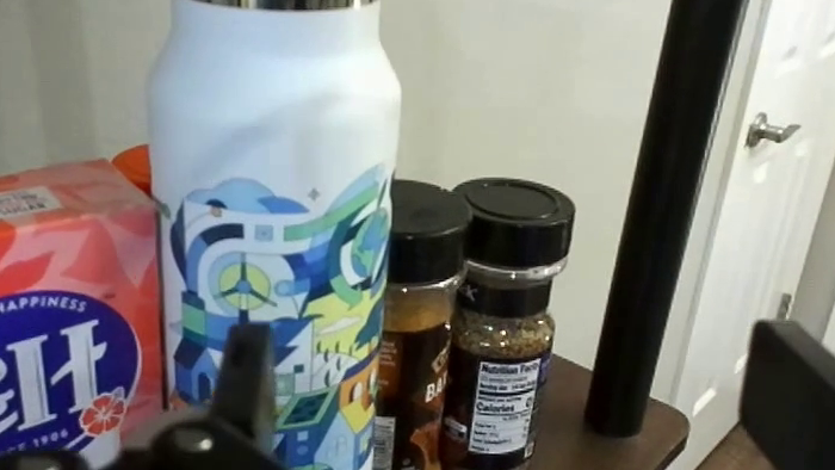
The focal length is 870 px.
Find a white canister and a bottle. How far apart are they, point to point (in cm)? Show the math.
White canister: pixel (274, 82), depth ≈ 23.2 cm
Bottle: pixel (523, 211), depth ≈ 35.8 cm
Offset across the image ≈ 9.4 cm
Depth offset = 35.8 - 23.2 = 12.6 cm
Distance = √(offset across the image² + depth offset²) = √(9.4² + 12.6²) = 15.7 cm
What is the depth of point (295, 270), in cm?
25.4
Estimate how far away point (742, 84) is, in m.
1.536
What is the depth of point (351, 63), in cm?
24.0
